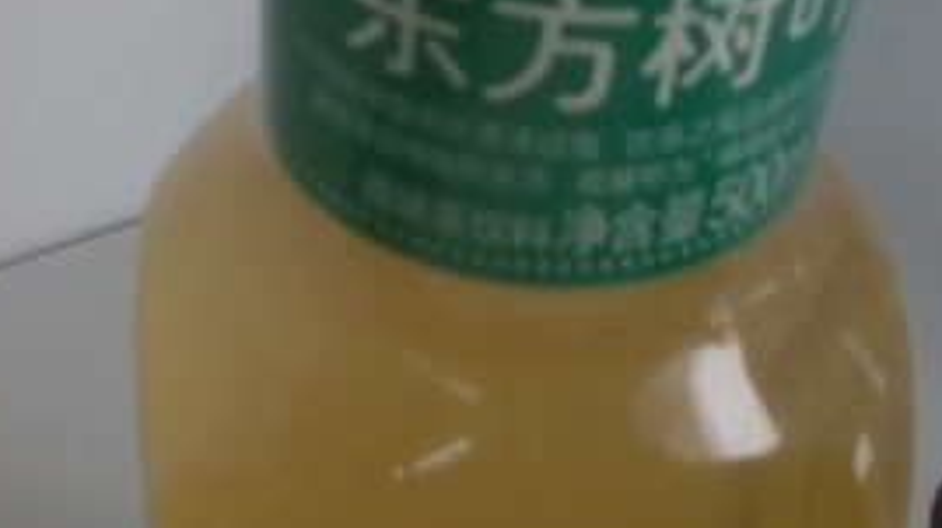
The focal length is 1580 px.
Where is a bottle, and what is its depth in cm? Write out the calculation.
Location: (523, 347)
Edge pixels: (168, 168), (867, 214)
Apparent span = √((867 − 168)² + (214 − 168)²) = 701 px
Physical span ≈ 14.7 cm
Distance = focal length × physical span ÷ apparent span = 1580 × 14.7 ÷ 701 = 33.1 cm
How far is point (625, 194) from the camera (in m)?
0.336
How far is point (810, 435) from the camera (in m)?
0.287
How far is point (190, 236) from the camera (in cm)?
31.9
